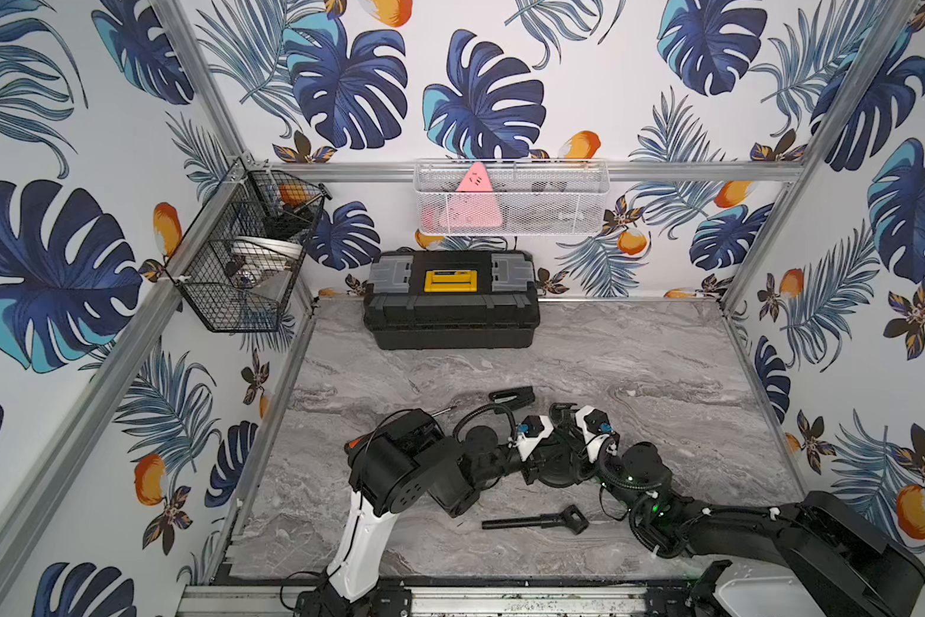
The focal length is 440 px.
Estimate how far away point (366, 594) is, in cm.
65.5
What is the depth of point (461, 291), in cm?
102.5
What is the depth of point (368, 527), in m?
0.571
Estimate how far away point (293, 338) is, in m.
1.204
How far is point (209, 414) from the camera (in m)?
0.857
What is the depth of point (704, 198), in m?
1.023
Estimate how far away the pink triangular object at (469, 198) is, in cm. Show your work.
Endpoints: (469, 167), (469, 228)
True size: about 12.2 cm
Size in pixels = 228 - 167 = 61 px
Depth = focal length * true size / size in pixels = 440 * 12.2 / 61 = 88.0 cm
